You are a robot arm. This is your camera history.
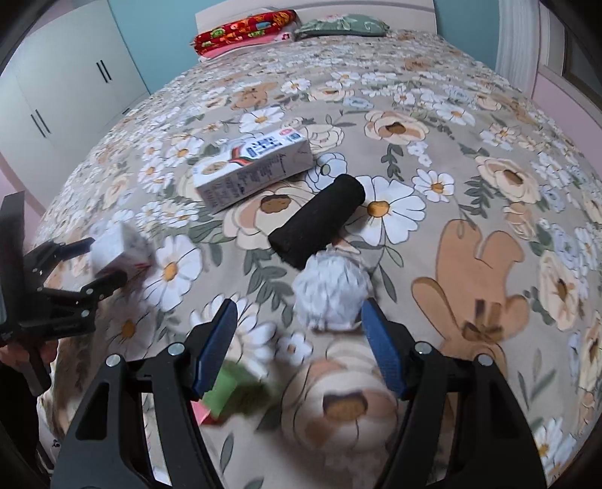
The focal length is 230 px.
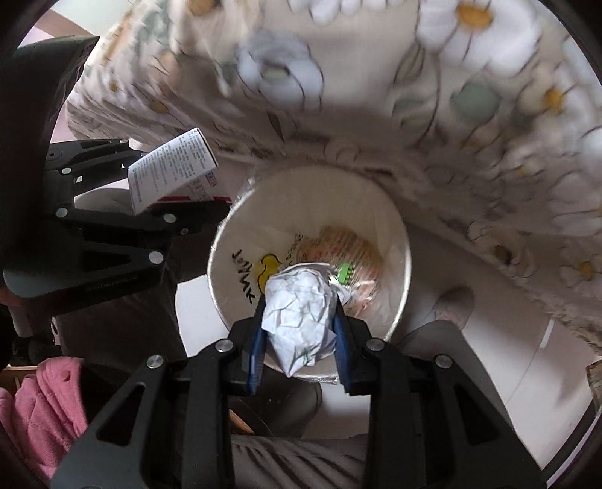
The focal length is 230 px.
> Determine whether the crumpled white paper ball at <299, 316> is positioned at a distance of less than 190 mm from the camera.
Yes.
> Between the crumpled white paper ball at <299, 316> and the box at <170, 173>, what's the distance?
102 mm or so.
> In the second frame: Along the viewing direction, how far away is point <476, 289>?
Close to 388 mm.
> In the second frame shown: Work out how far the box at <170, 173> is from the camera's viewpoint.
The camera is 111 mm from the box at <170, 173>.
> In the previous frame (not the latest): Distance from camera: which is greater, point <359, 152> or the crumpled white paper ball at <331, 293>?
Point <359, 152> is farther.
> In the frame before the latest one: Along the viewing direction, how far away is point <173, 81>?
Around 1016 mm.
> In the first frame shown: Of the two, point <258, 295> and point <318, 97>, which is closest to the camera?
Going with point <258, 295>.
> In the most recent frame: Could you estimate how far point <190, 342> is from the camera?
672 mm or so.
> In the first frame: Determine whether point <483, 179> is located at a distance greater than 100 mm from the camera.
Yes.
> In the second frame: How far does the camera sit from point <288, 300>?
Roughly 91 mm.
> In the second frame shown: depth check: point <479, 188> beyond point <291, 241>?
No.
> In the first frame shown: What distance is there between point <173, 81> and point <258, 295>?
1565 mm
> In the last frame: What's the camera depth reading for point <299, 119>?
It's 115 mm away.
